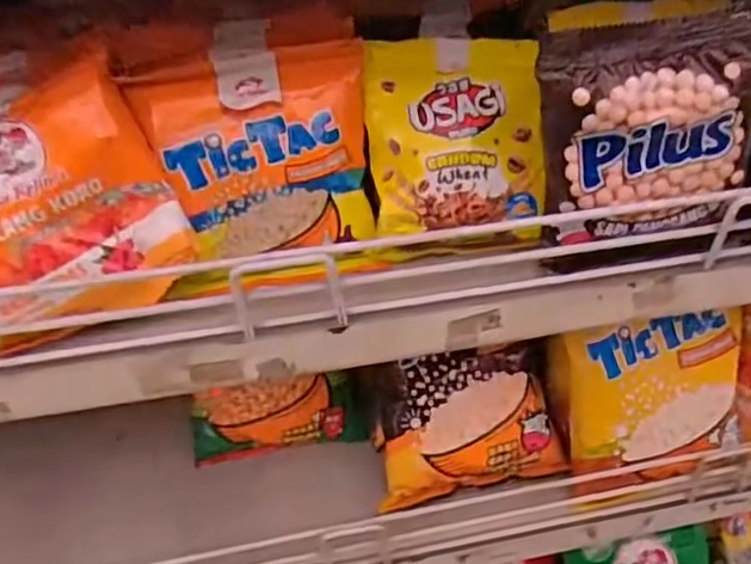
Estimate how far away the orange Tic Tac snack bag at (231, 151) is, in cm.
32.3
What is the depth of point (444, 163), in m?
0.320
